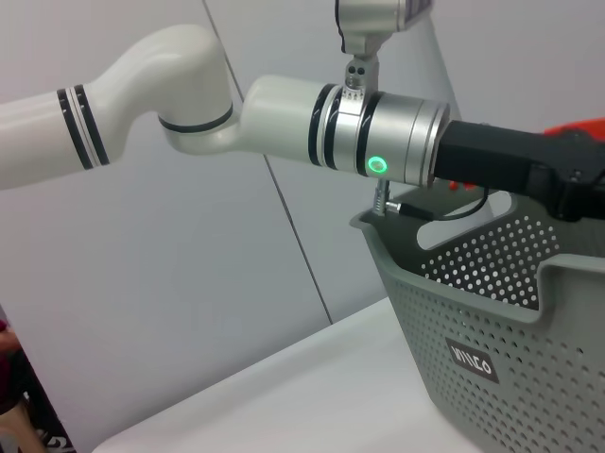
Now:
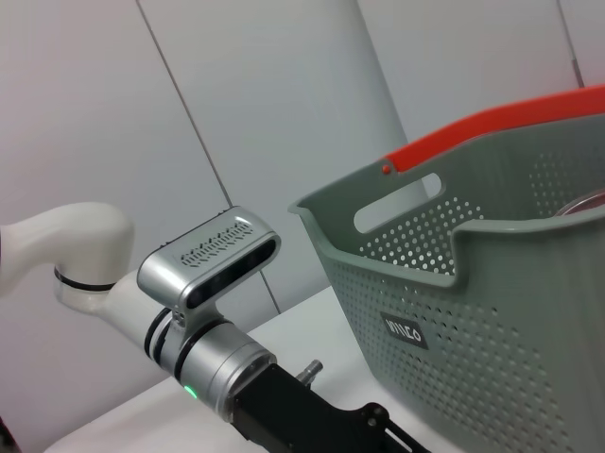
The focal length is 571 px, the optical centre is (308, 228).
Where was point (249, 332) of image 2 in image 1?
[301, 342]
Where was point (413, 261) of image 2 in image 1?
[478, 282]
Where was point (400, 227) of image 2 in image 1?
[465, 245]
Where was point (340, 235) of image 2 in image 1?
[402, 251]
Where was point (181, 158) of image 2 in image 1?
[242, 164]
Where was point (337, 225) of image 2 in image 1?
[399, 240]
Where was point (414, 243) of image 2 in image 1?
[479, 263]
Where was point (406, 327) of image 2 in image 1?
[475, 358]
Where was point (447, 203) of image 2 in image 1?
[517, 222]
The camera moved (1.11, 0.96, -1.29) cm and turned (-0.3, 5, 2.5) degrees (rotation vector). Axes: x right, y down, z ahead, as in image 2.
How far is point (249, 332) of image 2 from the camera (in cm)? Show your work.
Same point in image 1: (301, 342)
Lens distortion: small
With the camera's turn undone = (301, 342) rotated by (0.3, -5, -2.5) degrees = (256, 341)
Parallax in y = 341 − 332 = 9 px, too small to triangulate
Depth ≈ 83.4 cm
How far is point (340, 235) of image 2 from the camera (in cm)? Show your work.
Same point in image 1: (402, 251)
Lens distortion: small
With the camera's turn undone = (402, 251) rotated by (0.3, -5, -2.5) degrees = (352, 245)
Parallax in x = 352 − 340 = 12 px
Pixels from centre = 352 − 308 = 44 px
Depth = (focal length × move right − pixels from centre × move ahead) / parallax = (571 × 1.11 − 44 × (-1.29)) / 12 = (633.81 − (-56.76)) / 12 = 690.57 / 12 = 57.5 cm
